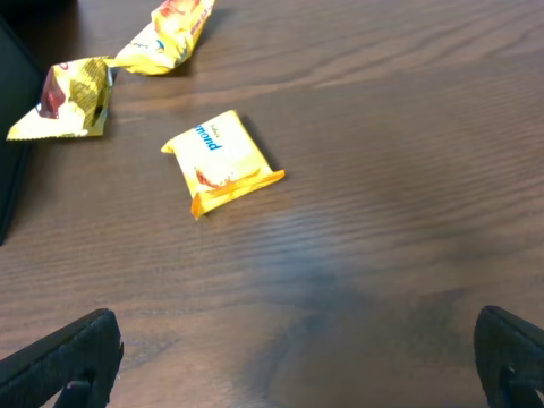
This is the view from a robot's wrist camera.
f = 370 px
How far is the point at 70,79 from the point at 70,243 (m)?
0.130 m
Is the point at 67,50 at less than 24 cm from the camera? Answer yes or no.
no
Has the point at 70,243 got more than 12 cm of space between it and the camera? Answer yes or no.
yes
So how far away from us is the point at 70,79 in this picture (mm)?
287 mm
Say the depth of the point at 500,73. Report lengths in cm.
27.7 cm
